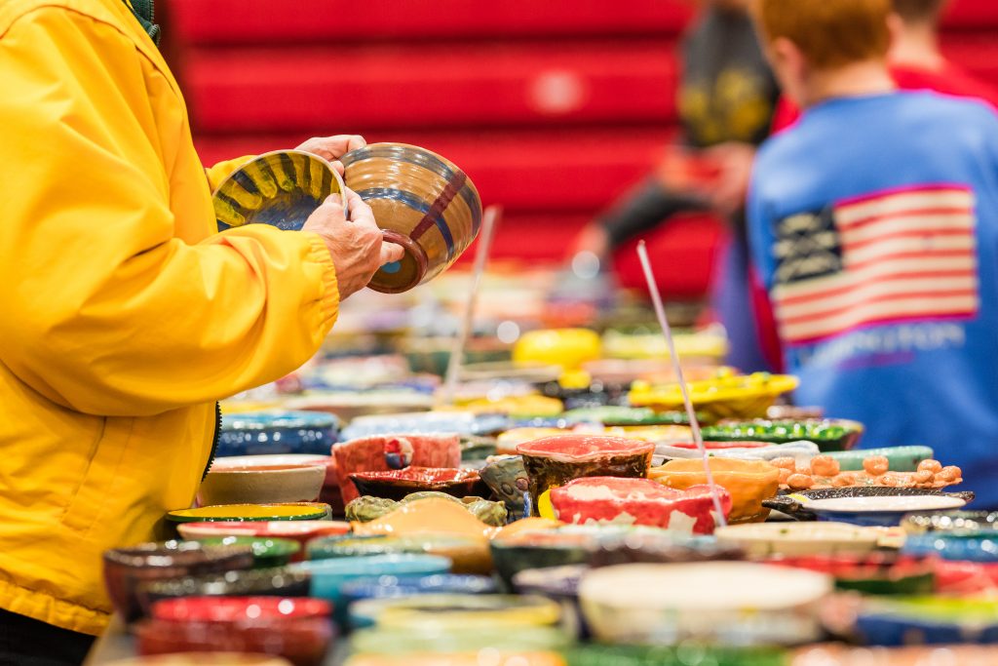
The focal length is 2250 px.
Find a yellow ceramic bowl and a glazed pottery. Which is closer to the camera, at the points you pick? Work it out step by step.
Yellow ceramic bowl: at (717, 394), depth ≈ 245.1 cm
Glazed pottery: at (703, 602), depth ≈ 147.2 cm
Compare the depths: 147.2 < 245.1
Closer to the camera: glazed pottery
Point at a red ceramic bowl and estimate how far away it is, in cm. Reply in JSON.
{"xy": [240, 608], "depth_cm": 154.6}
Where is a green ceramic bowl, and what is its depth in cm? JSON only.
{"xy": [259, 548], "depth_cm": 169.7}
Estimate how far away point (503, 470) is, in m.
2.009
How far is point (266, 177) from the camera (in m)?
2.130
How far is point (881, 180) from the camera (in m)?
3.080
